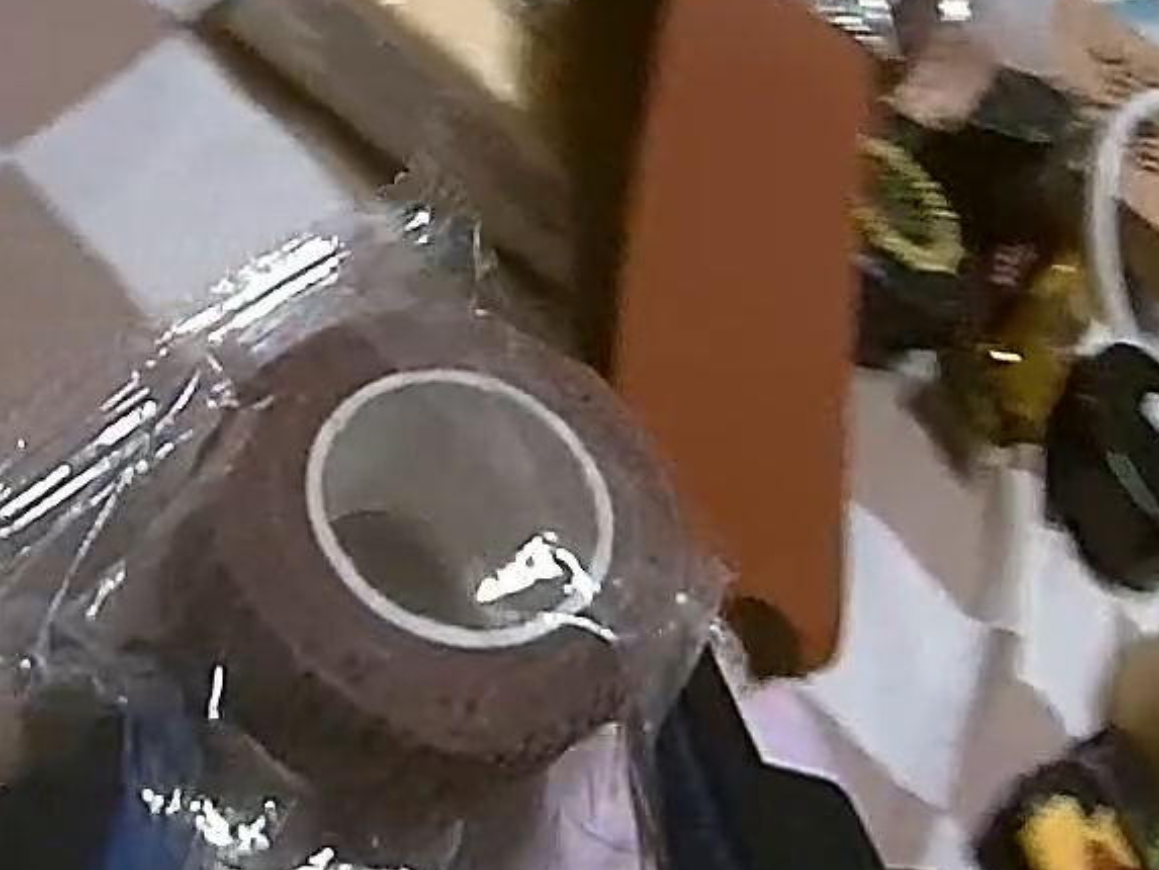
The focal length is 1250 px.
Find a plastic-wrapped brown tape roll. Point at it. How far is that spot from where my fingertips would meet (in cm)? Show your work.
Where the fingertips would meet: pixel (405, 683), depth ~ 13.1 cm
Plastic-wrapped brown tape roll: pixel (435, 563), depth ~ 10.4 cm
Ahead = object depth - fingertip depth = 10.4 - 13.1 = -2.7 cm
Right of the fingertips ~ 0.3 cm
Down from the fingertips ~ -1.8 cm
Total distance = sqrt(ahead**2 + right**2 + down**2) = sqrt((-2.7)**2 + 0.3**2 + (-1.8)**2) = 3.3 cm
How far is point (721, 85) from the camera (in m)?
0.155
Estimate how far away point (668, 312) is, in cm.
14.9
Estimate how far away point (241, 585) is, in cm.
9.7
